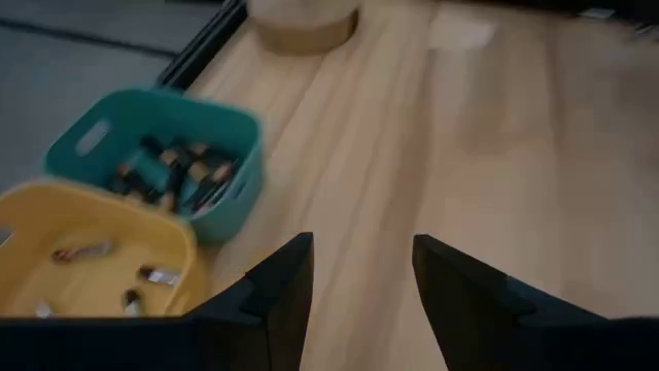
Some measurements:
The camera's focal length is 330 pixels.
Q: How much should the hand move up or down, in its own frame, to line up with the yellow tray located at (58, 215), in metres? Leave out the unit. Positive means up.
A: -0.049
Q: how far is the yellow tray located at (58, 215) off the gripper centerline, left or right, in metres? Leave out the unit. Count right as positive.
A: -0.217
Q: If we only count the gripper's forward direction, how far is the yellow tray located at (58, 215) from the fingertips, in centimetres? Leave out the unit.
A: 13.0
